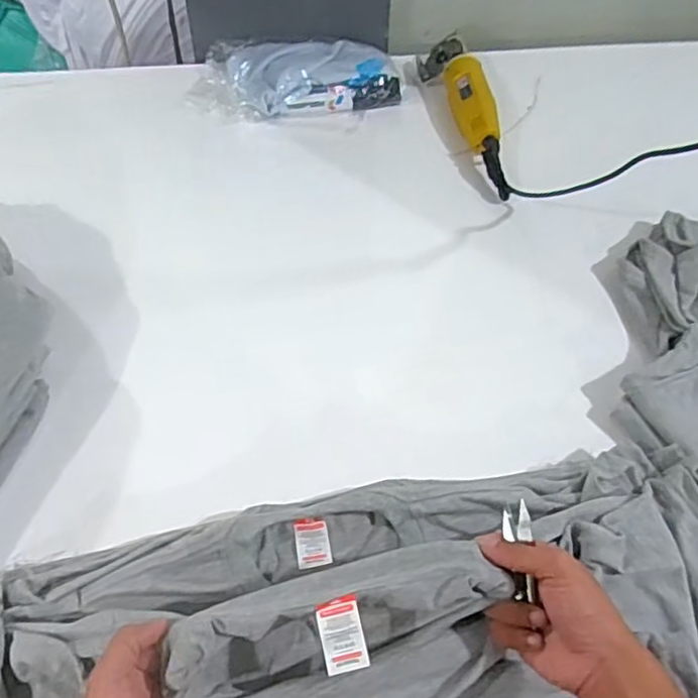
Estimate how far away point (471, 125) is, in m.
0.963
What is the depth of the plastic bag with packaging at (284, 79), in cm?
102.3
